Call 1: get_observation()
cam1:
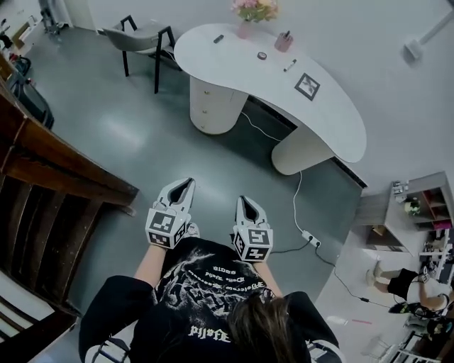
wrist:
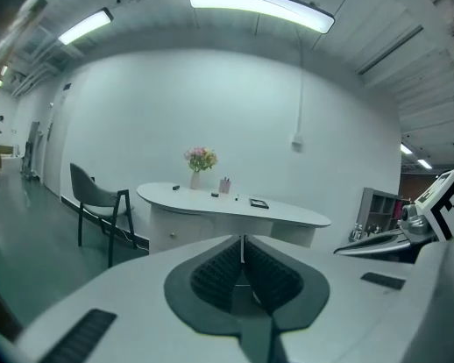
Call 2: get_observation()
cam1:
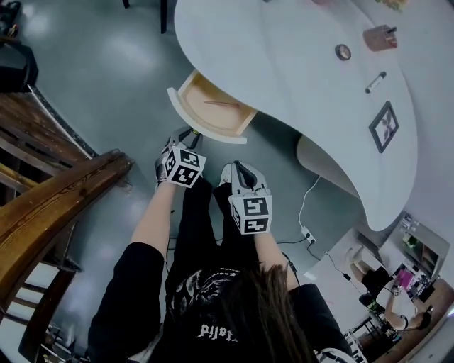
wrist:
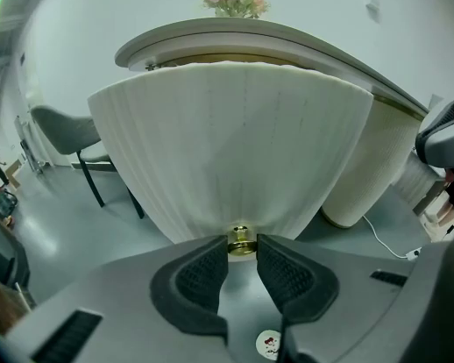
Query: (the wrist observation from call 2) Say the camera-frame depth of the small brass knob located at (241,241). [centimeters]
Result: 9.9
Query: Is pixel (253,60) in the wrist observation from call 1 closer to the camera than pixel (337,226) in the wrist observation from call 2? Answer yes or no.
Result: No.
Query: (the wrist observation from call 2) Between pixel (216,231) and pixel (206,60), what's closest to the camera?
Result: pixel (216,231)
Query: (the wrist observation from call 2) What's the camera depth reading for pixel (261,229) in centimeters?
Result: 10.3
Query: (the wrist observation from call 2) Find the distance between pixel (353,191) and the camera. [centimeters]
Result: 49.4
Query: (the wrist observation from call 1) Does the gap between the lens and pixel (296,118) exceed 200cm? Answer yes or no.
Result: No.
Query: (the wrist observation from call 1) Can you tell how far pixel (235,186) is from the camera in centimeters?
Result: 117.7
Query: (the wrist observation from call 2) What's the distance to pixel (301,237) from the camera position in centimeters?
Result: 64.9
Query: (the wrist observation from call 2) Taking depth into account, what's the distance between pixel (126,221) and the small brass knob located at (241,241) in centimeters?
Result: 105.6
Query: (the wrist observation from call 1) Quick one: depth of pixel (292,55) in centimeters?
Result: 104.1
